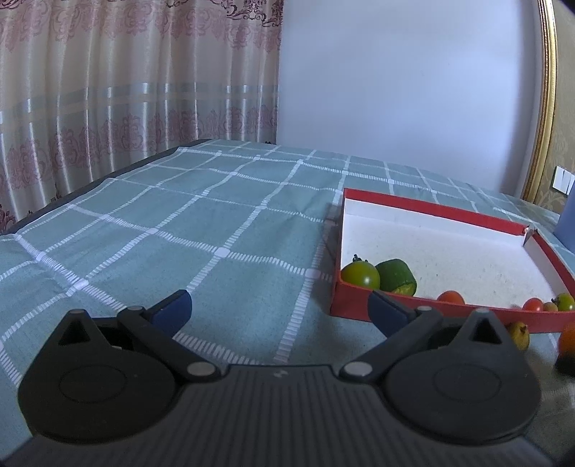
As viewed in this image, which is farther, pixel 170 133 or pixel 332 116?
pixel 332 116

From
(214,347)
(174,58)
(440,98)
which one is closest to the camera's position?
(214,347)

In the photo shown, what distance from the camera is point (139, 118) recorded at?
2.444ft

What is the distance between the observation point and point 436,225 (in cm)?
31.2

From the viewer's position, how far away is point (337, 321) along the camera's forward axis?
0.18m

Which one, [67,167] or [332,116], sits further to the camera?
[332,116]

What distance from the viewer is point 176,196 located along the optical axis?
35.4 cm

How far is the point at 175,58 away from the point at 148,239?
83.9 centimetres

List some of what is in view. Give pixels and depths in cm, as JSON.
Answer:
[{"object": "green fruit", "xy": [397, 275], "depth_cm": 18.9}, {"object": "white-floored tray", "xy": [352, 305], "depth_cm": 17.8}, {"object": "green tomato", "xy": [360, 275], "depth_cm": 18.3}]

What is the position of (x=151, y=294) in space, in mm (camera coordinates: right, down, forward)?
(-101, 53, 189)

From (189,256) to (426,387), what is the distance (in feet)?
0.74

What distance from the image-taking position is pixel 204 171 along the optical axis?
0.45 m

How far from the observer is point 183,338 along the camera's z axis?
0.517ft

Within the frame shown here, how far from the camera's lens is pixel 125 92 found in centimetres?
68.1

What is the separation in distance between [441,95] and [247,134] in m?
0.92

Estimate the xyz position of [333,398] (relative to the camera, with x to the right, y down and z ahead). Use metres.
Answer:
(0.012, 0.038, 0.050)

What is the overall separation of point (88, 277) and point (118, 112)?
75.4cm

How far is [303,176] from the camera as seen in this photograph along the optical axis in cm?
45.3
